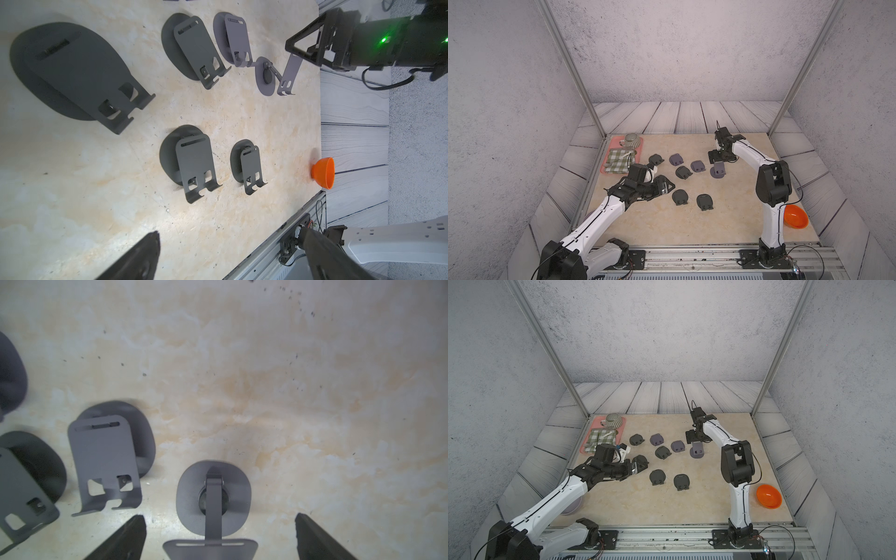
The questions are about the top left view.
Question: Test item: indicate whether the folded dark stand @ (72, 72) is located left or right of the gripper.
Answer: left

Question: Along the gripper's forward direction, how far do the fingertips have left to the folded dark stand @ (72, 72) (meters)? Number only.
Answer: 0.089

